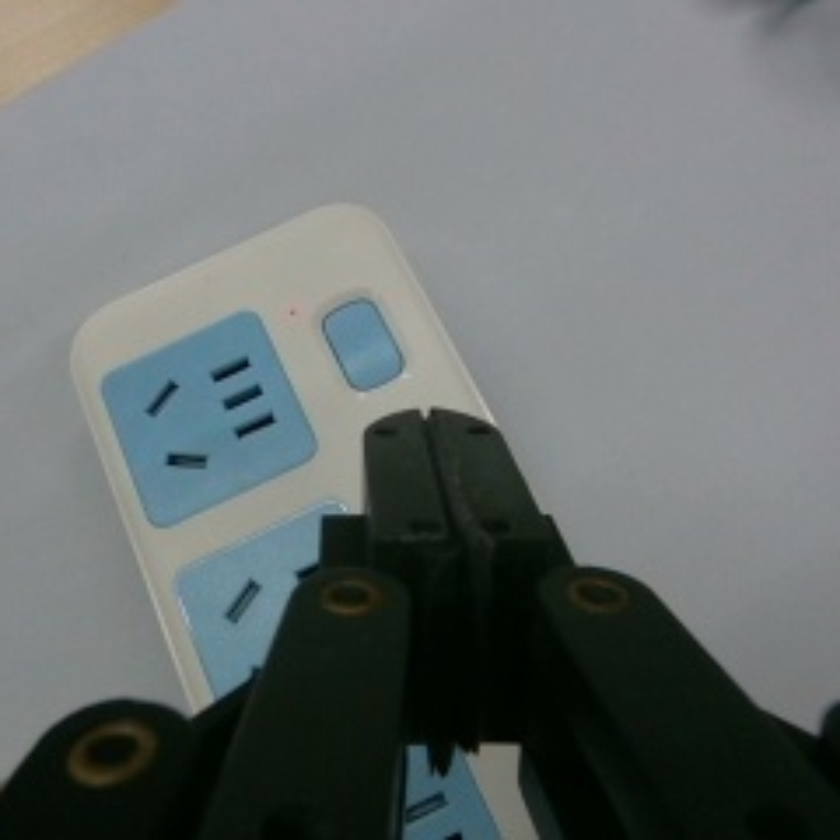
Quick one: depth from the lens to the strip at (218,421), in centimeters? About 14.4 cm.
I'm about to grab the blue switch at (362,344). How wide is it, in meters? About 0.012 m.
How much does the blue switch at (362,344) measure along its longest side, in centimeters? About 1.7 cm.
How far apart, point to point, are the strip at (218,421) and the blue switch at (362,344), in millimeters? About 31 mm.
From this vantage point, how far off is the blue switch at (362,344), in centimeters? About 14.7 cm.
